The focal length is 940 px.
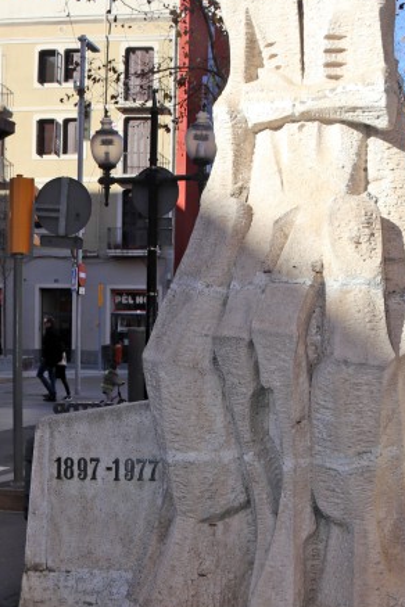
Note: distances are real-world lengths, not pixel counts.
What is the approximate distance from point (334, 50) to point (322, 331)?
1291 mm

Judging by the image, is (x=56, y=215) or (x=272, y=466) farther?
(x=56, y=215)

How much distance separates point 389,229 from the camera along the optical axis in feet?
13.9

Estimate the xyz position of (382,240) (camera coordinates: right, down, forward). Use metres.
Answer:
(0.79, -0.28, 4.09)

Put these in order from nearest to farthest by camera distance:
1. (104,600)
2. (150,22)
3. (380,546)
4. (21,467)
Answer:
(380,546), (104,600), (21,467), (150,22)

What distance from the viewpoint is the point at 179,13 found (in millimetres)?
15926

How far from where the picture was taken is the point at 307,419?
408 centimetres

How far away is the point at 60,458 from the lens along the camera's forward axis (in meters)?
5.14

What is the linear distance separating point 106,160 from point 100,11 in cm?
2596

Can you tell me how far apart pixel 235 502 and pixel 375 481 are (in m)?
0.71

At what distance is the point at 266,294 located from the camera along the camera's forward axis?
416 centimetres

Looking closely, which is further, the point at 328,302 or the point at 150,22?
the point at 150,22

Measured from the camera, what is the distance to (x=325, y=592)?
13.3ft

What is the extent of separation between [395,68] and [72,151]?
35309mm

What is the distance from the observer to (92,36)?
37665mm

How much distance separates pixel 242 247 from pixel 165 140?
33726 millimetres

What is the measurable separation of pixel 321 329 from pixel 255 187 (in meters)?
0.81

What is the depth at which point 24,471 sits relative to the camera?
31.6ft

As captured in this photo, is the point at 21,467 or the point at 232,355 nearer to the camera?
the point at 232,355

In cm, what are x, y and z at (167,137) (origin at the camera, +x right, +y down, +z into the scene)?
(-136, -648, 3759)

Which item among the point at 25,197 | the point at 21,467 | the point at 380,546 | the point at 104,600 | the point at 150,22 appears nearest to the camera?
the point at 380,546

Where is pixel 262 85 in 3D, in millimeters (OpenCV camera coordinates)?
(285, -1017, 4461)

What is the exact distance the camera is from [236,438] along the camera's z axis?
4310 millimetres
